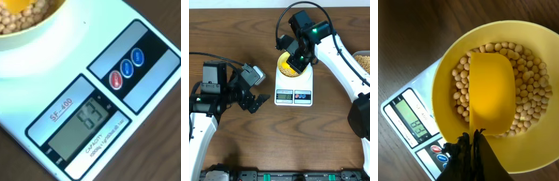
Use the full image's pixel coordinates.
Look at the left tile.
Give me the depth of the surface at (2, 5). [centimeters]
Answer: Somewhere near 24.7 centimeters.
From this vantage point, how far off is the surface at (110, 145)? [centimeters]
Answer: Depth: 27.0 centimeters.
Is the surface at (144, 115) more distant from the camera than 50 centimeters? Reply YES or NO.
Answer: NO
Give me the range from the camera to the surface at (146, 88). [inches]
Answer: Its depth is about 11.6 inches.
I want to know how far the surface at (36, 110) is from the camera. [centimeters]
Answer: The camera is 26.3 centimeters from the surface at (36, 110).
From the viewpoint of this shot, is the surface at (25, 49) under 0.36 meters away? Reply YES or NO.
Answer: YES
